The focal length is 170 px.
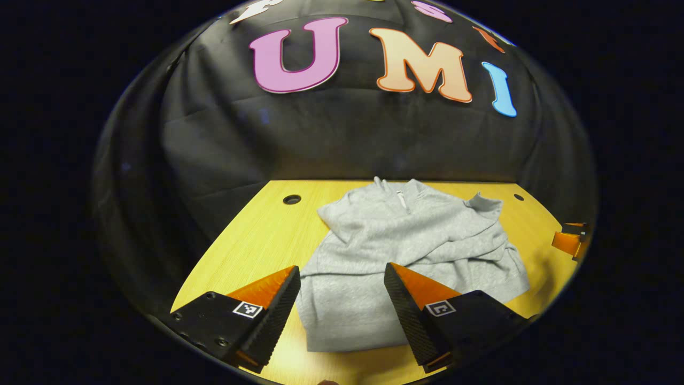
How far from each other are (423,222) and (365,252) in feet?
0.411

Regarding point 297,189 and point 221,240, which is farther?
point 297,189

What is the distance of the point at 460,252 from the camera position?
219 mm

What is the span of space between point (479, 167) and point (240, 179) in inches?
34.76

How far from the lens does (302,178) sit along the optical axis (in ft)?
1.894

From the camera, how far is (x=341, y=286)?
220mm

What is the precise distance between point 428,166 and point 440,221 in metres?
0.316

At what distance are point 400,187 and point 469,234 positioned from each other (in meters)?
0.269

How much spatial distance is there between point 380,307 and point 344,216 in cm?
18.7

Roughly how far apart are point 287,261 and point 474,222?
38.3 centimetres

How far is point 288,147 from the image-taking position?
50.3 cm

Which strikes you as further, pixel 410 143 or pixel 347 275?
pixel 410 143

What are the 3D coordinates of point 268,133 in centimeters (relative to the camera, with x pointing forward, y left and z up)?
(47.1, 23.0, 21.7)

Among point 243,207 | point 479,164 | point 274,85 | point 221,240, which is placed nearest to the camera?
point 221,240

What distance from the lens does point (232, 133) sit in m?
0.454

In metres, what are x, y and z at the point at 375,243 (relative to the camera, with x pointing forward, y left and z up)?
(0.244, -0.051, -0.082)

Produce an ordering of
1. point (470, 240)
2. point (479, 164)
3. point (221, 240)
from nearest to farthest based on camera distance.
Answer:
point (470, 240), point (221, 240), point (479, 164)

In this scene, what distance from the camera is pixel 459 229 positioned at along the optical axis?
27.1cm

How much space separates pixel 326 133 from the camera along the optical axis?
1.576 ft

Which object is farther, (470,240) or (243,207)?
(243,207)

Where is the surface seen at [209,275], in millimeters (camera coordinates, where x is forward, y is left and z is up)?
(222, 259, -178)

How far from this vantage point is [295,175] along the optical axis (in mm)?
568

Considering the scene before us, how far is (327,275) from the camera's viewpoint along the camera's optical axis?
0.241 meters
